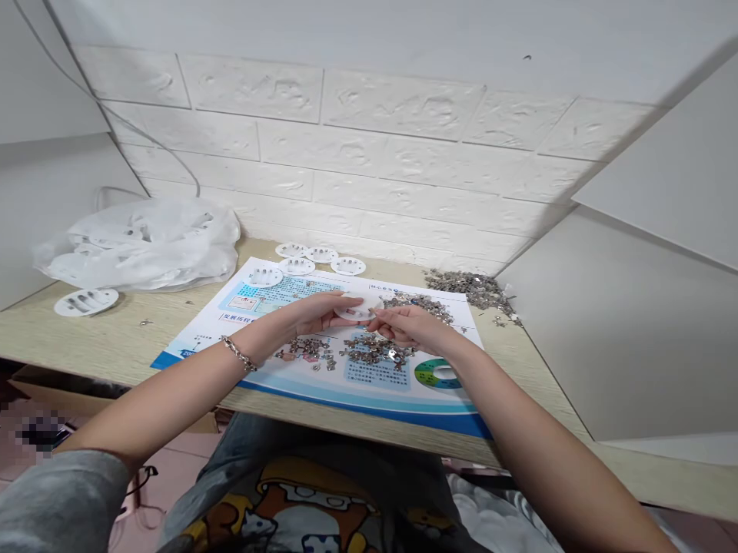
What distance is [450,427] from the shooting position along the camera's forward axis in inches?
11.46

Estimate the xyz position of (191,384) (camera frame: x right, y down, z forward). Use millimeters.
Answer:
(-167, 136, 203)

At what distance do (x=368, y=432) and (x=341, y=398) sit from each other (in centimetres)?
4.9

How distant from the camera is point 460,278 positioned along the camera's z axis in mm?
561

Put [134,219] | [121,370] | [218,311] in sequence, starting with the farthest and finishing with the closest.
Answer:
1. [134,219]
2. [218,311]
3. [121,370]

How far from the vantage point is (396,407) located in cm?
29.1

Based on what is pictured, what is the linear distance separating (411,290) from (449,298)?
0.230 feet

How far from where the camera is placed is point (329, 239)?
0.534 metres

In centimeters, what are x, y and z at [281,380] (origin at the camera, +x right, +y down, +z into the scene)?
(-10.6, 16.5, 27.8)

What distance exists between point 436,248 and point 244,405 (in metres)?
0.476

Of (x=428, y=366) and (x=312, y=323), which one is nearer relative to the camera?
(x=312, y=323)

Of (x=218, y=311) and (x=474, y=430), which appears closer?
(x=474, y=430)

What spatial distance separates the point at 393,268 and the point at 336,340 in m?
0.268

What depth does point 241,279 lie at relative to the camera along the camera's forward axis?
1.307 ft

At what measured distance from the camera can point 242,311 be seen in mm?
350

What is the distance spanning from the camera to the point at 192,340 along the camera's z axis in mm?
291

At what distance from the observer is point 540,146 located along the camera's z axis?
0.377 meters

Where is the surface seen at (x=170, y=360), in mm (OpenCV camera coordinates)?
(-245, 138, 263)

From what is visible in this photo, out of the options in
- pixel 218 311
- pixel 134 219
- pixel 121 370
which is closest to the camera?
pixel 121 370

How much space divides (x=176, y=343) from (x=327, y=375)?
208 mm

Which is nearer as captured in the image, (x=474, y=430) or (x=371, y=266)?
(x=474, y=430)

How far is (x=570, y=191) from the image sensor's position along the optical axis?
433mm

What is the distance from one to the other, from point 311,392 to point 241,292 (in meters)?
0.227
